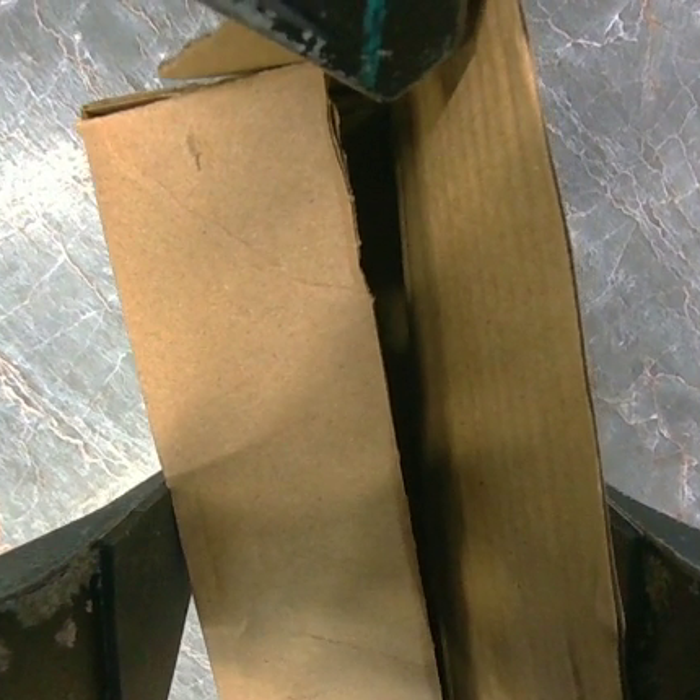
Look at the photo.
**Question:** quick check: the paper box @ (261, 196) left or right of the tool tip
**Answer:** To bring the tool in line with the paper box @ (261, 196), nudge it left.

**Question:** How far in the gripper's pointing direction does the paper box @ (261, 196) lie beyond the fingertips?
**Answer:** Looking down the gripper's axis, the fingertips are behind the paper box @ (261, 196) by 0.6 cm.

